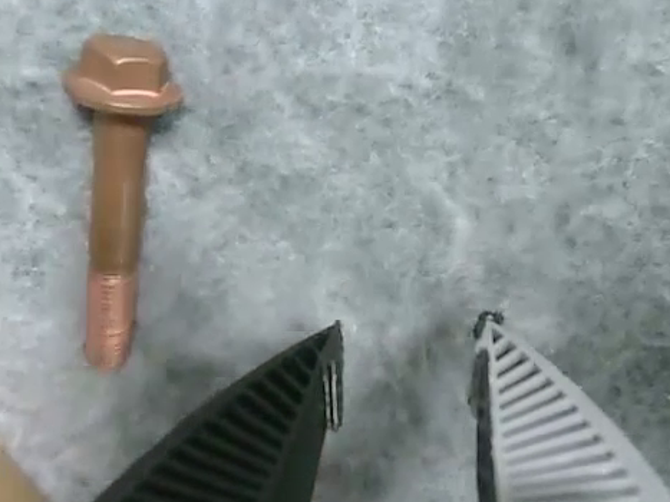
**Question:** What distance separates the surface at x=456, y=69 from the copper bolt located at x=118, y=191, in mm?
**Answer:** 72 millimetres

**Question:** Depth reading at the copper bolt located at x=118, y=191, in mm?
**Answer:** 132 millimetres

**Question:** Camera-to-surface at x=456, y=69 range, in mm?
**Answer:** 126 millimetres

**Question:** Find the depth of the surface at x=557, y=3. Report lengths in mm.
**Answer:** 120 millimetres

